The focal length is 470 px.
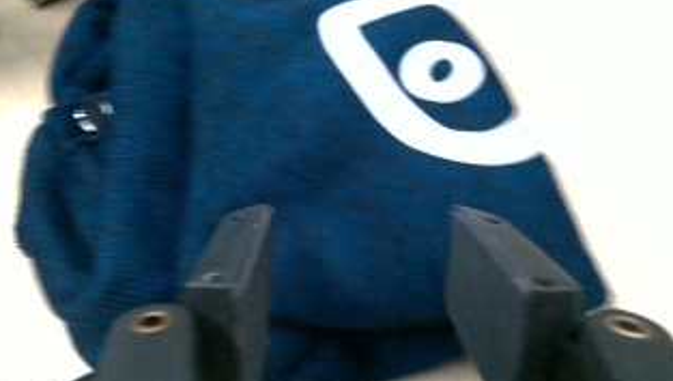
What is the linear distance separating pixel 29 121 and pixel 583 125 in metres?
0.256

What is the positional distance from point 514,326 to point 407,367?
0.066 meters

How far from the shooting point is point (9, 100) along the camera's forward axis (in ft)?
0.777

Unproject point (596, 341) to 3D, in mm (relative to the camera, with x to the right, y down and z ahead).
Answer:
(36, 21, 65)

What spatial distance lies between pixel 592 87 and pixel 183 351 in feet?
0.703

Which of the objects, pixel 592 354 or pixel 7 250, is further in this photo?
pixel 7 250

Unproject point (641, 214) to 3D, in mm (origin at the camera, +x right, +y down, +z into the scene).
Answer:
(109, 9, 172)

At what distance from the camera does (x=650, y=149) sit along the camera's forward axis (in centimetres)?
19.0

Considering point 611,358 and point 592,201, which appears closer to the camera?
point 611,358

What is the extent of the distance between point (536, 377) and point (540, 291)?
1.4cm

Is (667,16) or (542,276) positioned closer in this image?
(542,276)

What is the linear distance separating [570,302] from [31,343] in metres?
0.163

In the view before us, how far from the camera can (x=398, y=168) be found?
13.2 centimetres

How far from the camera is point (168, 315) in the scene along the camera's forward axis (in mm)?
68

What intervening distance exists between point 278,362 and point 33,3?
1.004 ft

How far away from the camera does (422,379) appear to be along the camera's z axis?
0.443ft

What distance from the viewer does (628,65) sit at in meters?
0.221

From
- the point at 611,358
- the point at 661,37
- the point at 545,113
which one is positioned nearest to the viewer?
the point at 611,358

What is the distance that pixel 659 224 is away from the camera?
0.169 meters

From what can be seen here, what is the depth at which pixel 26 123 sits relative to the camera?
0.732ft

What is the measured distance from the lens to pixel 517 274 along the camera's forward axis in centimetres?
7.5

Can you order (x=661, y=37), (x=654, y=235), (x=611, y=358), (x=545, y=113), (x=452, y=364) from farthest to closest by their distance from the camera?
(x=661, y=37), (x=545, y=113), (x=654, y=235), (x=452, y=364), (x=611, y=358)

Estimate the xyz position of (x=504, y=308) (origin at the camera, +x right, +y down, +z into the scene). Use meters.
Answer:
(0.027, 0.019, 0.076)
